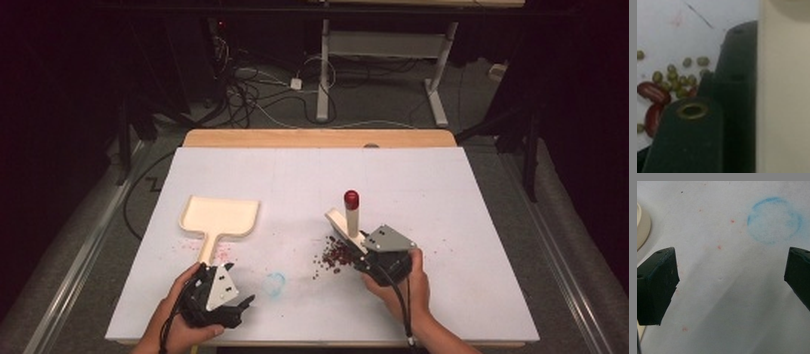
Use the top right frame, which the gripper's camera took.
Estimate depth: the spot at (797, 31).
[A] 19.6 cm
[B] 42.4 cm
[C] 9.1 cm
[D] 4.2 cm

[C] 9.1 cm

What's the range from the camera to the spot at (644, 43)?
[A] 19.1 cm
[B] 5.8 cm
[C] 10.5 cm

[A] 19.1 cm

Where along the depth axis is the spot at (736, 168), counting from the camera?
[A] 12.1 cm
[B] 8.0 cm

[B] 8.0 cm

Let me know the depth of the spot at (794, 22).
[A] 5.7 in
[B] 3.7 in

[B] 3.7 in

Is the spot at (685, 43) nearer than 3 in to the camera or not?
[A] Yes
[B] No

[B] No

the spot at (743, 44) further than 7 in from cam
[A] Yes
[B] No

[B] No

